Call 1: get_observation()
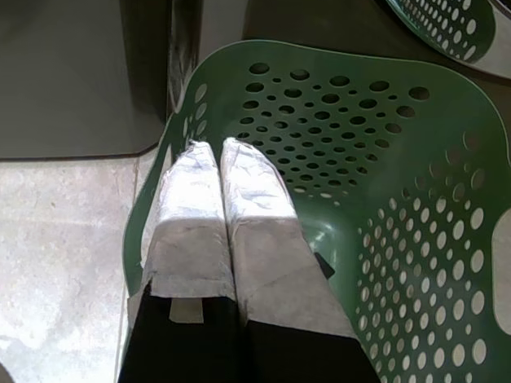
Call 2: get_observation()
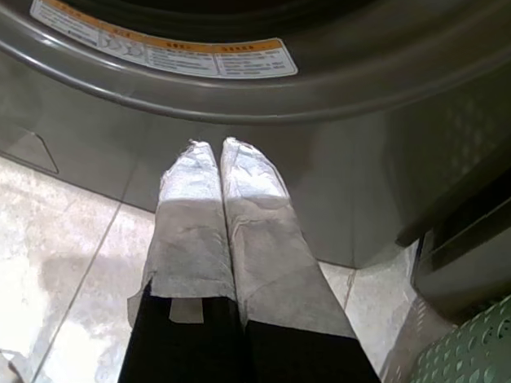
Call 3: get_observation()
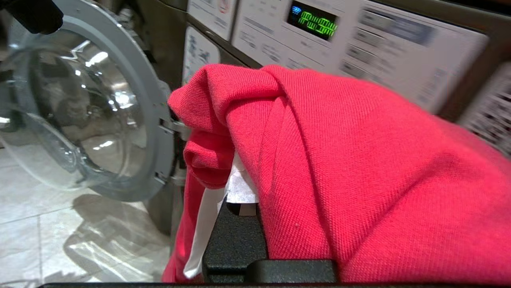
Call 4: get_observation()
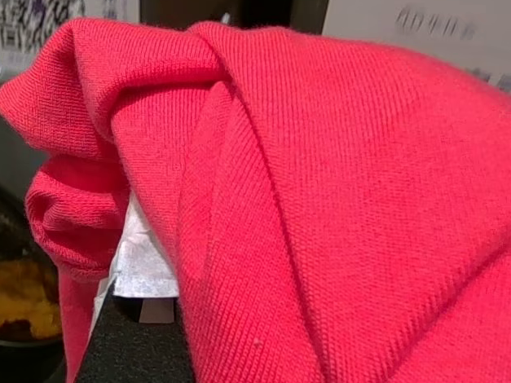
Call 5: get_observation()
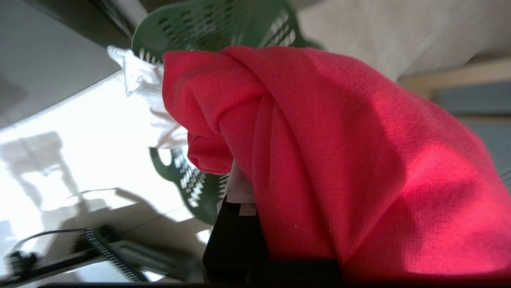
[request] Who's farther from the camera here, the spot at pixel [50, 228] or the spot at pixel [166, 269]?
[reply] spot at pixel [50, 228]
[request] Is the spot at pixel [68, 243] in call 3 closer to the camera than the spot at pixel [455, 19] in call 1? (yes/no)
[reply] no
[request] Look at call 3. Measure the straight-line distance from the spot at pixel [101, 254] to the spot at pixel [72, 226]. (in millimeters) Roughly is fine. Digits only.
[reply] 188
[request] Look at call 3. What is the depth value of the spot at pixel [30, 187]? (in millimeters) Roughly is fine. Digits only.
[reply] 1147
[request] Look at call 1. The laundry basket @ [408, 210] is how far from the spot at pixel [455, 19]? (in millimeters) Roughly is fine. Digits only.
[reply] 255
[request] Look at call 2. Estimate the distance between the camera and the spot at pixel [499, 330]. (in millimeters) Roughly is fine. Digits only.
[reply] 478
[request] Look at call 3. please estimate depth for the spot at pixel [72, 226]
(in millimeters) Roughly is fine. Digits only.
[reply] 1060
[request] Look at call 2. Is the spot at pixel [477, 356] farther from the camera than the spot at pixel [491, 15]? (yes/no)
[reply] yes
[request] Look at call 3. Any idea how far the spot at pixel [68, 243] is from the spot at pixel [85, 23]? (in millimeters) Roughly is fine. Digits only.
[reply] 894
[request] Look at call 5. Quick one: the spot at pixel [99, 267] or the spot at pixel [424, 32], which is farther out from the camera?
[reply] spot at pixel [424, 32]
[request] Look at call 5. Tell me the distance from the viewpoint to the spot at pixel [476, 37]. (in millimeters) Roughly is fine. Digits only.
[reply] 837
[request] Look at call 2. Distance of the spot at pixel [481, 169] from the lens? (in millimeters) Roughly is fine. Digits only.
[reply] 474
